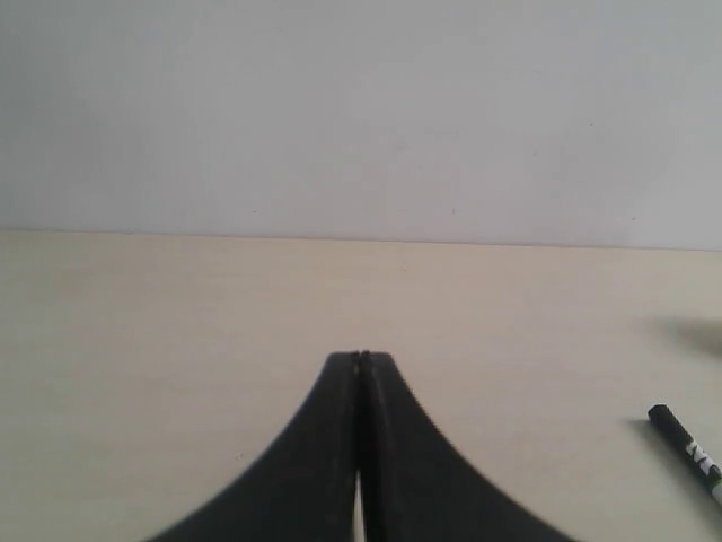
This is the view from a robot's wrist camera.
Input: Where along the depth axis is the spot at column 702, row 265, counting from the camera?
Output: 68.5cm
Input: Which lies at the greater depth: the spot at column 574, row 494 or the spot at column 412, row 55?
Output: The spot at column 412, row 55
Input: How far into the scene is the spot at column 424, row 444, counting from the camera?
Output: 8.1cm
Input: I'd like to know how much farther the spot at column 703, row 88 is than the spot at column 223, row 482 from where the camera is.
Output: 30.0cm
